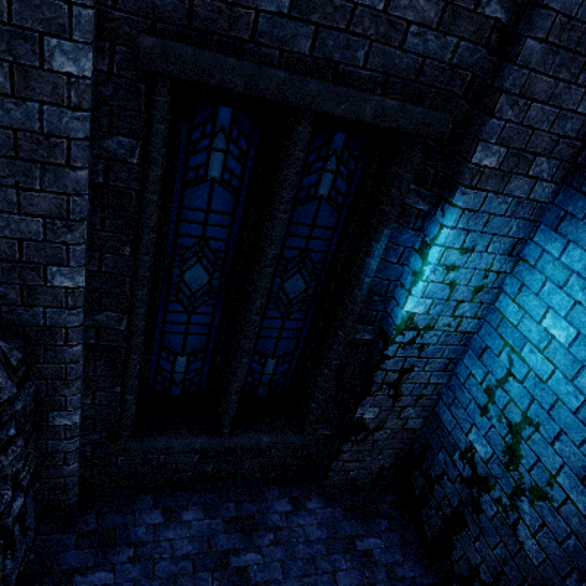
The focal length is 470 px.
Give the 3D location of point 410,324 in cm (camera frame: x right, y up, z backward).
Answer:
(117, -31, -463)

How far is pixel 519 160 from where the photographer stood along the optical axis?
3865 mm

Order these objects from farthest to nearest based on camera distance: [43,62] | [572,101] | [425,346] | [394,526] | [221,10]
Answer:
[394,526] → [425,346] → [572,101] → [221,10] → [43,62]

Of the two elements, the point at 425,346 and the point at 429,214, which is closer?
the point at 429,214

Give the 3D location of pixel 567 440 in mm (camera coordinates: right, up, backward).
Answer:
(2358, -1264, -3969)

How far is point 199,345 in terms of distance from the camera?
16.2 feet

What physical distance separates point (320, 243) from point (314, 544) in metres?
3.44

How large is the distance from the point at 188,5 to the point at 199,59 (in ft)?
1.04

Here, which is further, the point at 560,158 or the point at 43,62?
the point at 560,158

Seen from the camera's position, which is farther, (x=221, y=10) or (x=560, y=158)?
(x=560, y=158)

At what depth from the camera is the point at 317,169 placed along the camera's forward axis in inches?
164

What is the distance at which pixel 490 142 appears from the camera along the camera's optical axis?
146 inches

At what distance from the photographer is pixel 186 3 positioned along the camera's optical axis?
295cm

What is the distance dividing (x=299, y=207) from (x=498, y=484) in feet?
11.1

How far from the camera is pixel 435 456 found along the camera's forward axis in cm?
557

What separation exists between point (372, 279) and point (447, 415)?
2.06m

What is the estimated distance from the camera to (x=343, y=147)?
4111mm

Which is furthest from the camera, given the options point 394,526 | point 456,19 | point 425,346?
point 394,526

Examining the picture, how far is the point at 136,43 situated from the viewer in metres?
2.90

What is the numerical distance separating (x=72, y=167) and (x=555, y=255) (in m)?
4.02

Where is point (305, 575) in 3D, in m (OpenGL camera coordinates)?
(0.14, -3.04, -5.02)

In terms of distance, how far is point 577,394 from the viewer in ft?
12.9

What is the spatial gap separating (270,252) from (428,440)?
3.34 m
